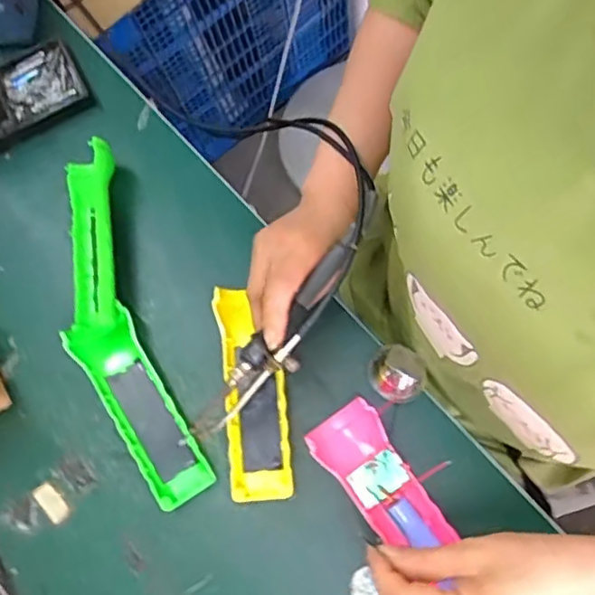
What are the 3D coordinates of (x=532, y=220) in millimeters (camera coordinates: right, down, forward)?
(103, -34, 257)

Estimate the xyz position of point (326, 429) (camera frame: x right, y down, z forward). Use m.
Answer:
(0.022, 0.097, 0.429)

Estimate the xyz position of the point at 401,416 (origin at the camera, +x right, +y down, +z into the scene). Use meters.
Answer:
(0.074, 0.084, 0.416)

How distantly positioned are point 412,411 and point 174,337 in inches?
7.52

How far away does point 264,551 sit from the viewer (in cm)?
41.4

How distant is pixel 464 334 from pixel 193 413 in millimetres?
220

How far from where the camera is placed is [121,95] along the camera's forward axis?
1.721 ft

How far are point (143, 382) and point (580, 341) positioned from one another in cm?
31.2

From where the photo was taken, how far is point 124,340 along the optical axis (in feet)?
1.503

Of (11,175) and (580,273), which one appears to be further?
(11,175)

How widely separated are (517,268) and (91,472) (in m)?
0.341

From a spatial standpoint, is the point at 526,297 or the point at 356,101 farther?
the point at 356,101

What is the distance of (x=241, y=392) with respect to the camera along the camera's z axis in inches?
15.17

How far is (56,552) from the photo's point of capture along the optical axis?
42.7 centimetres

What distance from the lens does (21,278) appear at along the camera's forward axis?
0.492m

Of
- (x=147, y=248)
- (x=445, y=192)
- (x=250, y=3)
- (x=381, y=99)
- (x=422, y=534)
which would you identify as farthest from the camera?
(x=250, y=3)

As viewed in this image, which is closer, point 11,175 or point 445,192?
point 445,192

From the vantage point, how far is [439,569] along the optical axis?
0.324 metres

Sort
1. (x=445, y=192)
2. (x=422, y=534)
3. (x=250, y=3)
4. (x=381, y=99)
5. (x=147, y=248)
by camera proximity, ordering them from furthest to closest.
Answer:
(x=250, y=3), (x=147, y=248), (x=381, y=99), (x=422, y=534), (x=445, y=192)

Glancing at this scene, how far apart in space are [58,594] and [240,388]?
8.08 inches

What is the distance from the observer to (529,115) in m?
0.248

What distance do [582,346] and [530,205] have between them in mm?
65

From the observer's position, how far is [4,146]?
1.698ft
